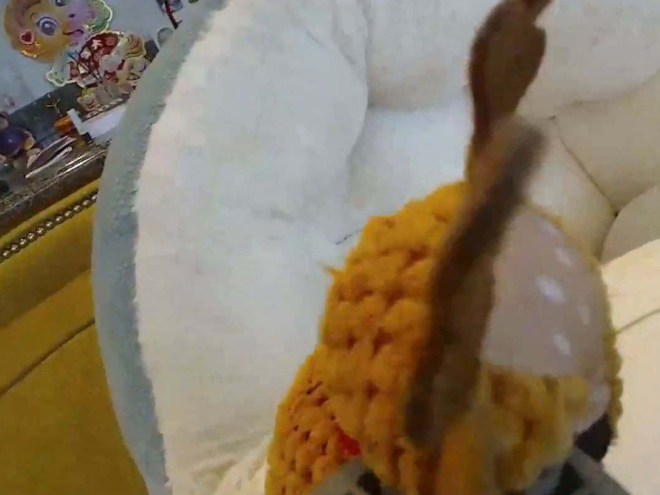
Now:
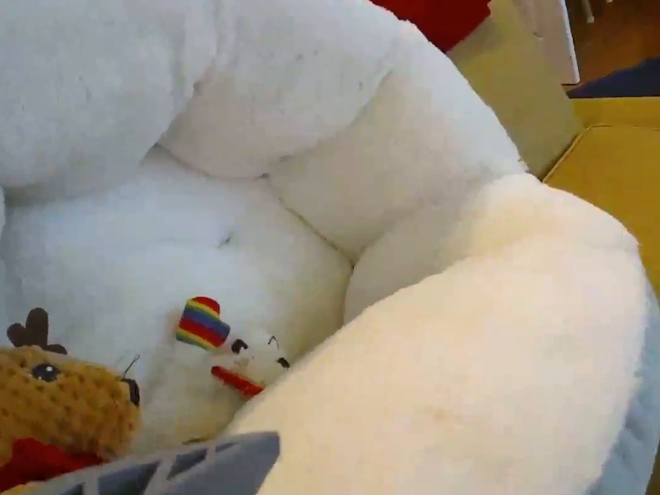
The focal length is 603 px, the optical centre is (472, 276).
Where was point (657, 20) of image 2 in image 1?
out of view
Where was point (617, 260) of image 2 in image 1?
out of view
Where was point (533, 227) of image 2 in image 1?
out of view
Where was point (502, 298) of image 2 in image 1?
out of view
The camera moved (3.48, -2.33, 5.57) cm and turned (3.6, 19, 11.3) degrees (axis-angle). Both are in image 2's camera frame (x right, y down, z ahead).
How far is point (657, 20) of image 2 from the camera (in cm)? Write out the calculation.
In image 1: out of view, so can't triangulate
Estimated depth: about 301.4 cm
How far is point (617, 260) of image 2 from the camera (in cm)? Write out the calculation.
In image 1: out of view, so can't triangulate
Estimated depth: about 34.3 cm
